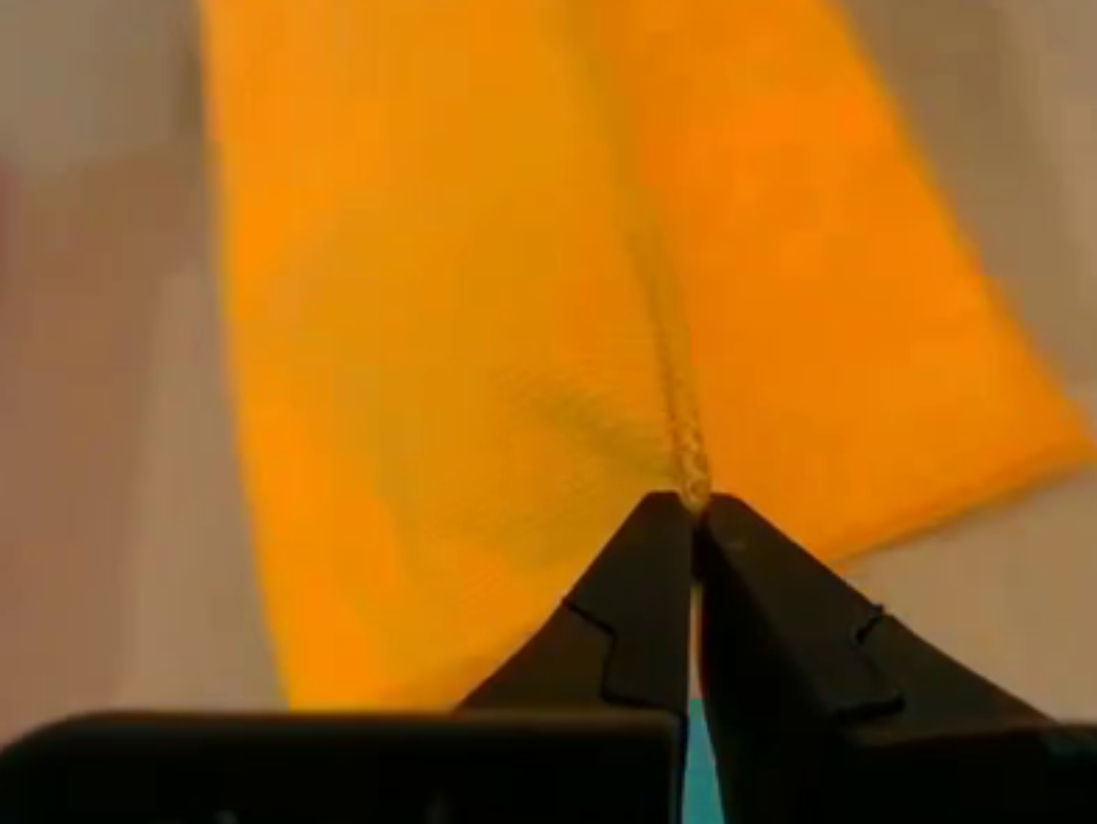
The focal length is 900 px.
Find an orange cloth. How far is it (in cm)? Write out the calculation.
Pixel: (597, 254)
Opposite edges: (227, 299), (947, 221)
Span in pixels = sqrt((947 - 227)^2 + (299 - 221)^2) = 724 px
True span ≈ 21.3 cm
Depth = focal length * true span / span in pixels = 900 * 21.3 / 724 = 26.5 cm
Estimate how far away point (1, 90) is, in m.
0.32
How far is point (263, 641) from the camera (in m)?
0.24
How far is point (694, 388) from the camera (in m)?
0.25
